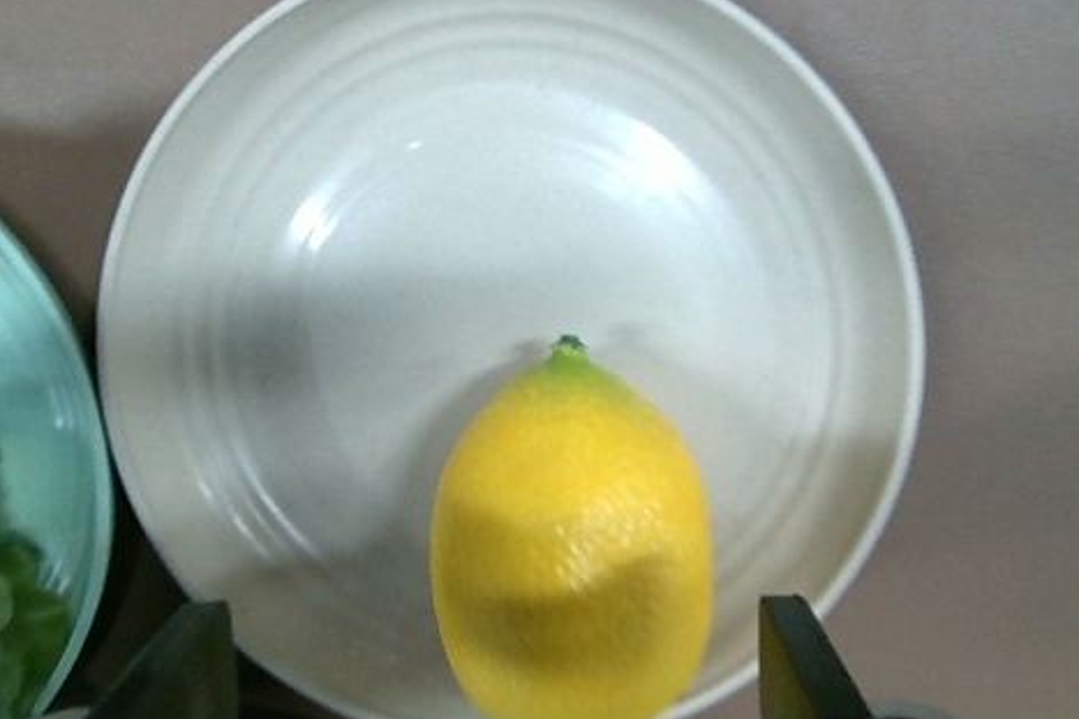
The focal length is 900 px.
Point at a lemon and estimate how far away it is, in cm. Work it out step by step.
Location: (571, 553)
Endpoints: (459, 439), (687, 688)
Size in pixels = sqrt((687 - 459)^2 + (688 - 439)^2) = 338 px
True size: about 7.0 cm
Depth = focal length * true size / size in pixels = 900 * 7.0 / 338 = 18.6 cm
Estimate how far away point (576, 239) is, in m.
0.23
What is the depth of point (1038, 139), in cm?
22.7
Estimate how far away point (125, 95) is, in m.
0.23
